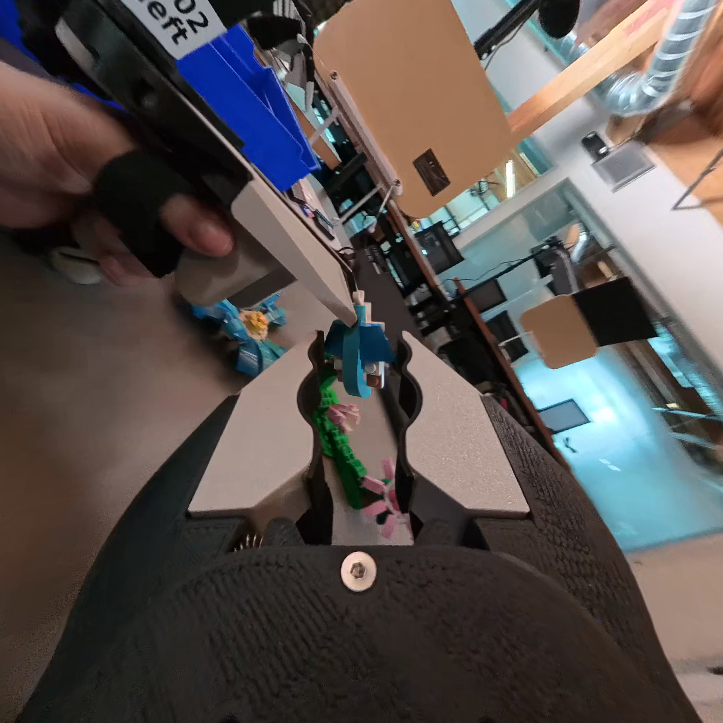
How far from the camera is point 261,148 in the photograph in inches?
12.47

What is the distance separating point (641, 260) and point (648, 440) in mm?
1802

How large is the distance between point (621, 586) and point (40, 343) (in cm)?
21.8

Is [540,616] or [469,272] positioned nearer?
[540,616]

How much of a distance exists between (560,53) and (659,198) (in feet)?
5.50

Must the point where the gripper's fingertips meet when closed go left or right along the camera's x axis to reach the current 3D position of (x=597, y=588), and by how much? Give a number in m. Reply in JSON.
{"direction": "right", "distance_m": 0.040}

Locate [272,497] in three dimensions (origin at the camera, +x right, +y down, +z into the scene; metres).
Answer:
(-0.019, 0.029, 0.066)

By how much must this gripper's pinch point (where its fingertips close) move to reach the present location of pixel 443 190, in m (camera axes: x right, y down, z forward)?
(0.151, -0.300, 0.404)

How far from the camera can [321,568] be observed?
51mm

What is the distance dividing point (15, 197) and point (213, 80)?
218mm

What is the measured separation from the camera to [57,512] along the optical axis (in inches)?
4.69

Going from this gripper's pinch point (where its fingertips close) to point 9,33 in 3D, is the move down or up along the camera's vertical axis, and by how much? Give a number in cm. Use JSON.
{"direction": "up", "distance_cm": 20.8}

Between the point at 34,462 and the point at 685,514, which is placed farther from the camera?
the point at 685,514

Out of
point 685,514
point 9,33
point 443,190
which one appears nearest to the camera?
point 9,33

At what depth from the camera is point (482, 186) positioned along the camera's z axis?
412.9cm

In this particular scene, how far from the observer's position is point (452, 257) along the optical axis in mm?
2522

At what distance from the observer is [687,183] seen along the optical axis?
9.549ft

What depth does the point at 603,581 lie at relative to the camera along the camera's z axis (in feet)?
0.17

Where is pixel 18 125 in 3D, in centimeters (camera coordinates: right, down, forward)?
(-11.6, -8.0, 10.2)

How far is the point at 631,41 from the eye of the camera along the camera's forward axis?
2143mm

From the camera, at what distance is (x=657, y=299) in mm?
3051

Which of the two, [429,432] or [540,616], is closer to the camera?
[540,616]

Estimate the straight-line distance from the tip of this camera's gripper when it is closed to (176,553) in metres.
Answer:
0.11

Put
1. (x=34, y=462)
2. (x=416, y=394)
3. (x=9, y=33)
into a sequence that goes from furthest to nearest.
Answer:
(x=9, y=33)
(x=34, y=462)
(x=416, y=394)

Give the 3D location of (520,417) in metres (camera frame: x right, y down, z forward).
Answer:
(0.820, 0.289, 1.560)

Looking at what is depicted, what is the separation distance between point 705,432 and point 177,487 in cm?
441.7

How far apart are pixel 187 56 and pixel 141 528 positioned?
340mm
